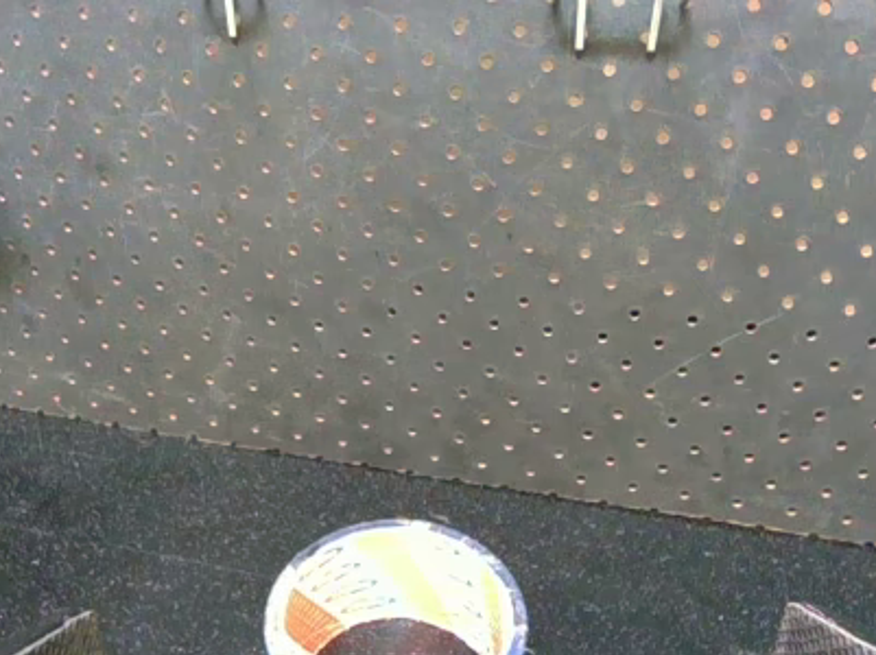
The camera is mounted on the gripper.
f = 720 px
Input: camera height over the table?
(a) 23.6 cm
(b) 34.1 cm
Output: (a) 23.6 cm
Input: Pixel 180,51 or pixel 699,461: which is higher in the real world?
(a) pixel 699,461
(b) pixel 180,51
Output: (b) pixel 180,51
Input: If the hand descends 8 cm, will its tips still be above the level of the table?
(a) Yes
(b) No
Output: (a) Yes
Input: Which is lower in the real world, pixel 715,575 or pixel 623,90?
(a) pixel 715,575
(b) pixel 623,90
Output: (a) pixel 715,575
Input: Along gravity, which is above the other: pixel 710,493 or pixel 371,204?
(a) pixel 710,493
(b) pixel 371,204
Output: (b) pixel 371,204
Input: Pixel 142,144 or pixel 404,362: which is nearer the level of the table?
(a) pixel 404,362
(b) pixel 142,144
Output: (a) pixel 404,362
